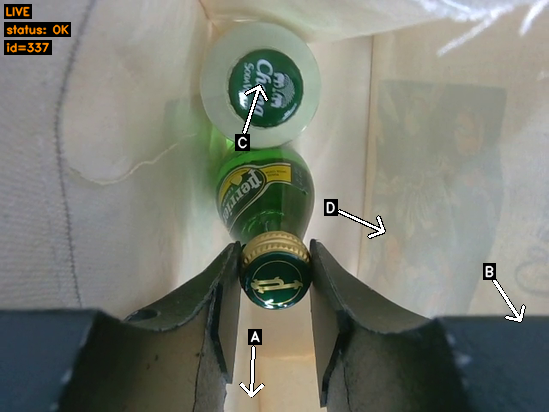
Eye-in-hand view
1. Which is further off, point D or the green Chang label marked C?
point D
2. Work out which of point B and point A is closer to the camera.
point B
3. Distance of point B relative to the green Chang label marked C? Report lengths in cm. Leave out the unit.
10.5
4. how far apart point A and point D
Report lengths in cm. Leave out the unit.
18.6
